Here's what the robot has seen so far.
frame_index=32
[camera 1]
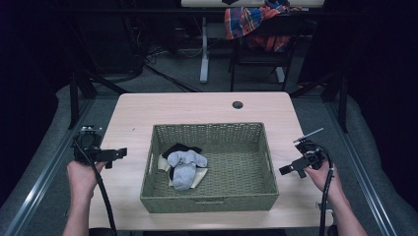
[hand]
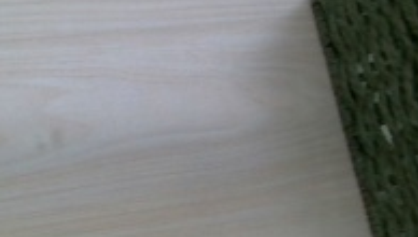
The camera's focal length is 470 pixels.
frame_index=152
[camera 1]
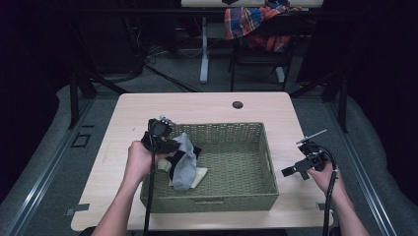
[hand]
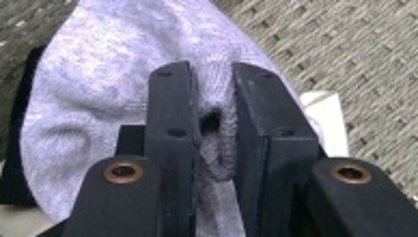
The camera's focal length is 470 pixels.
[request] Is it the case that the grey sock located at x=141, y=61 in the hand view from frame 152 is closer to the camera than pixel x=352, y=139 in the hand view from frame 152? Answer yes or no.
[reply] yes
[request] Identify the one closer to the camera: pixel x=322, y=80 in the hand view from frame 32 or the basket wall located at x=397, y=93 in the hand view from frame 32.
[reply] The basket wall located at x=397, y=93 in the hand view from frame 32 is nearer.
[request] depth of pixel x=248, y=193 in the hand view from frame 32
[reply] I'd say 23.6 centimetres.
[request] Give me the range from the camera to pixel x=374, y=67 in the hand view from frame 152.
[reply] About 26.7 centimetres from the camera.
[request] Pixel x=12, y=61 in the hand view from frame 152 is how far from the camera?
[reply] Somewhere near 23.5 centimetres.
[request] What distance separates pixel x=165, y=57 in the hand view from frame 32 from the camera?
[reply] Estimated at 25.0 centimetres.
